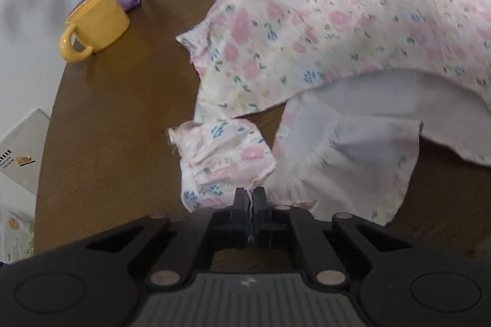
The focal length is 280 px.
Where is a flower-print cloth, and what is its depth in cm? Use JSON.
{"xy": [225, 156], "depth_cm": 17.7}
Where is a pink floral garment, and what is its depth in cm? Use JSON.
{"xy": [372, 14], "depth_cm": 22.8}
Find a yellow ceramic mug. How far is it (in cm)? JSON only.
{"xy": [98, 21], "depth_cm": 38.7}
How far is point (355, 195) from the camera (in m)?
0.155
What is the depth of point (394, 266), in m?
0.061
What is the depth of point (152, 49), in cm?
35.3
